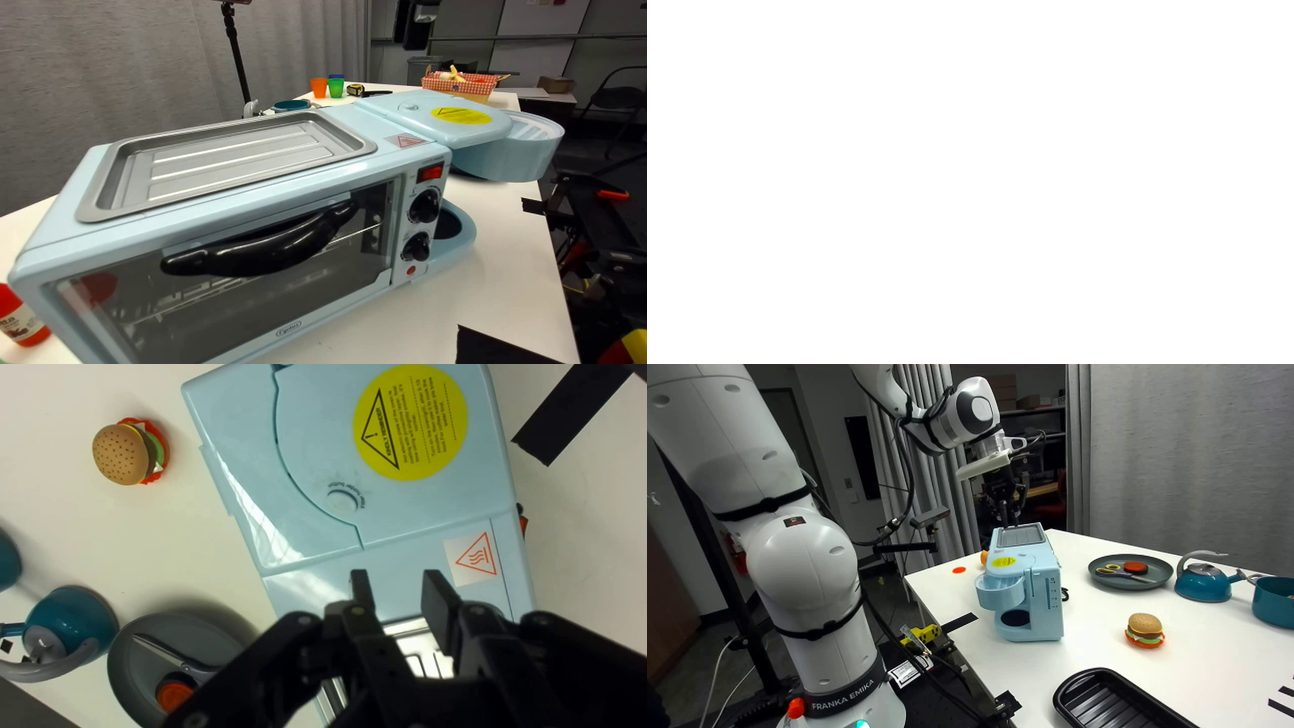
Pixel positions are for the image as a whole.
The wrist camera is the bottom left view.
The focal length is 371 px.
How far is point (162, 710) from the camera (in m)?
0.618
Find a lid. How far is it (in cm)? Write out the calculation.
Position in the image: (318, 445)
Endpoints: (285, 466), (498, 416)
Span in pixels = √((498 − 285)² + (466 − 416)²) = 219 px
Real span ≈ 12.8 cm
Distance from the camera = focal length × real span / span in pixels = 371 × 12.8 / 219 = 21.7 cm
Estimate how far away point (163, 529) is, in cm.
51.5
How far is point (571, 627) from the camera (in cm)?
11.6
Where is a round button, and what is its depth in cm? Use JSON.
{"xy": [343, 500], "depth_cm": 23.7}
